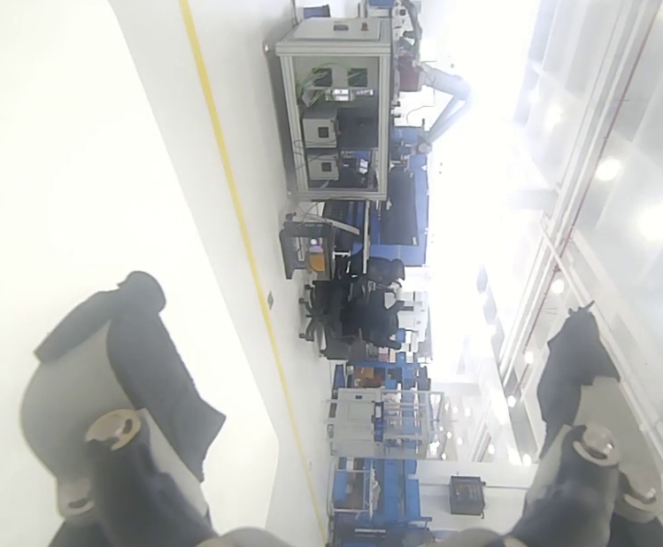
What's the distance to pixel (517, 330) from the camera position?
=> 7.168 meters
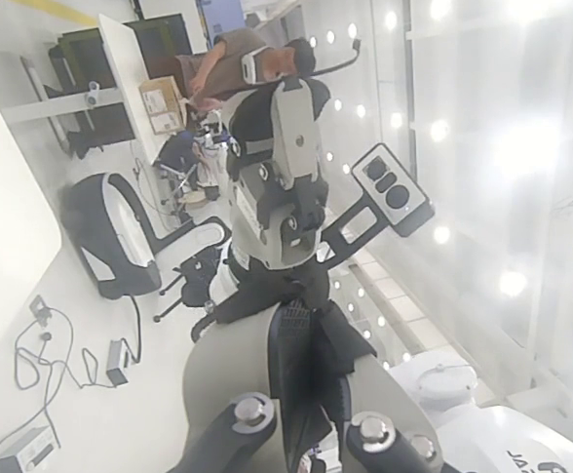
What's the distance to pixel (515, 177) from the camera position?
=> 4.715 meters
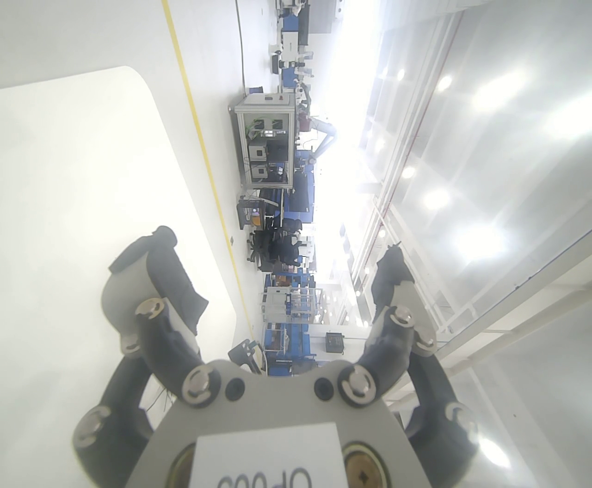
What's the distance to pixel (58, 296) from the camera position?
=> 0.240 meters
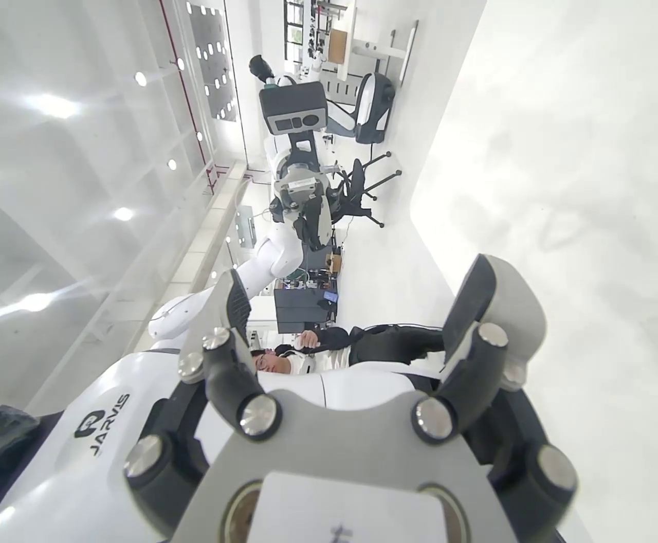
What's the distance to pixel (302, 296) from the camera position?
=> 4.370 meters
